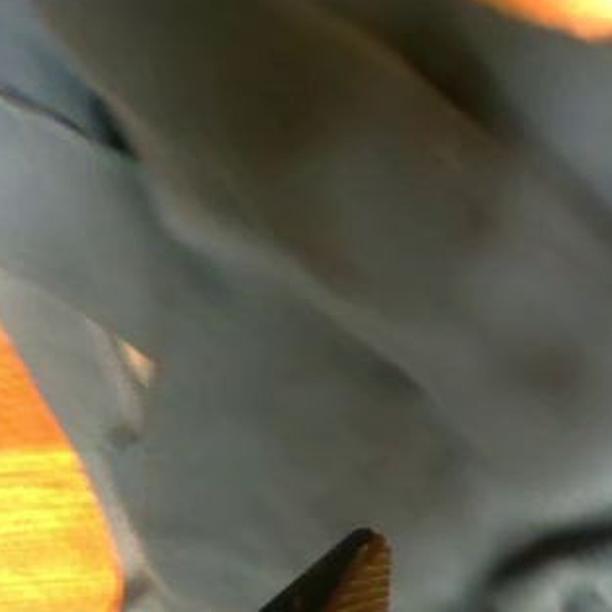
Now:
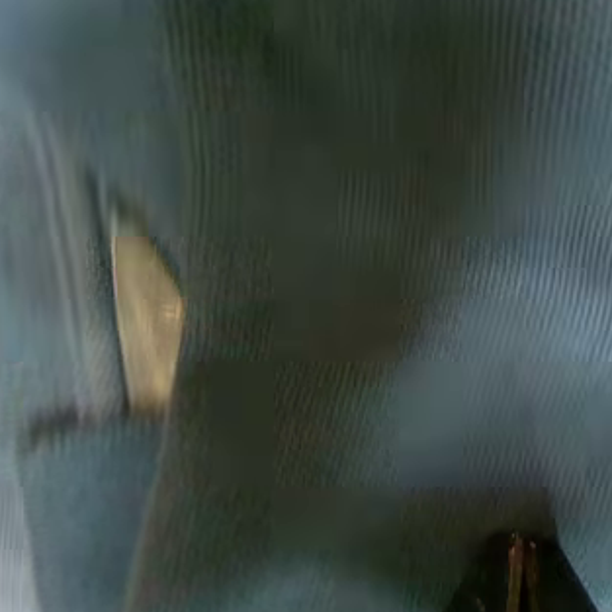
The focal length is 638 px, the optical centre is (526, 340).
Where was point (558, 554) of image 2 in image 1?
on the gripper
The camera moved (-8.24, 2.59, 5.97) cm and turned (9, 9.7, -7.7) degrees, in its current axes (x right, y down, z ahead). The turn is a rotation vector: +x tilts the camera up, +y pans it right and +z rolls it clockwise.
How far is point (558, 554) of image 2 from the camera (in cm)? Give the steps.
Same point in image 1: it moves with the camera, so can't triangulate
Depth ~ 8.4 cm
